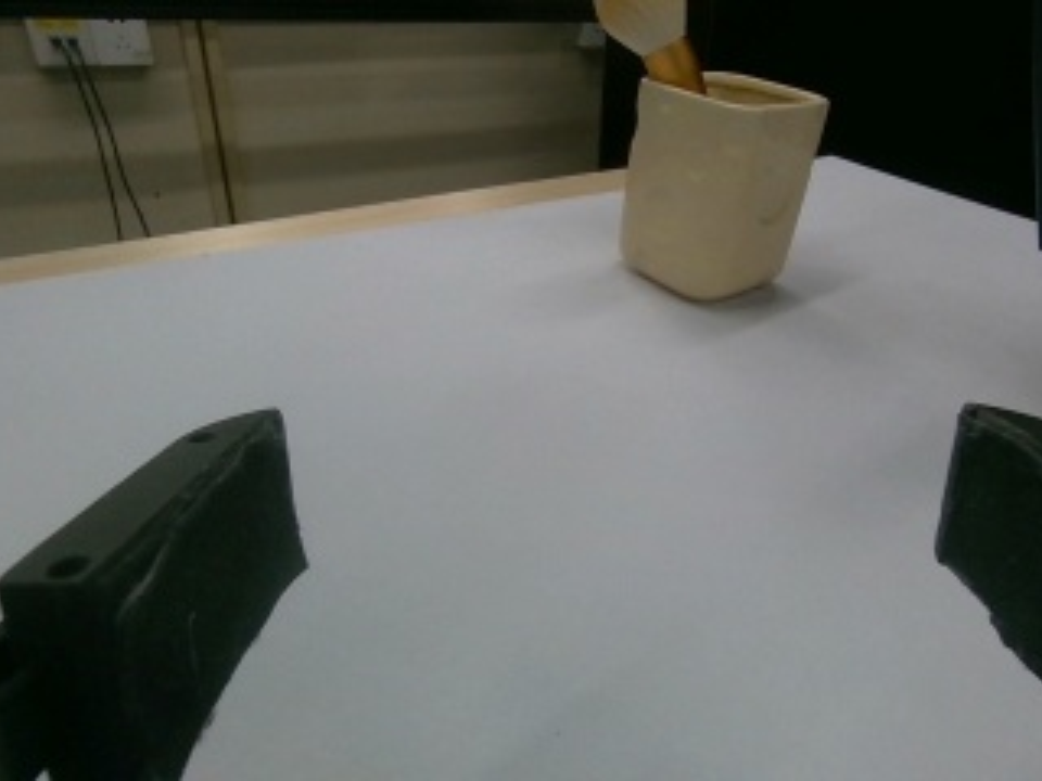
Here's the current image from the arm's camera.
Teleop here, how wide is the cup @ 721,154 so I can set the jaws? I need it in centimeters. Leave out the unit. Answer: 10.0
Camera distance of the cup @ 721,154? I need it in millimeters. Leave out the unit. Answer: 353
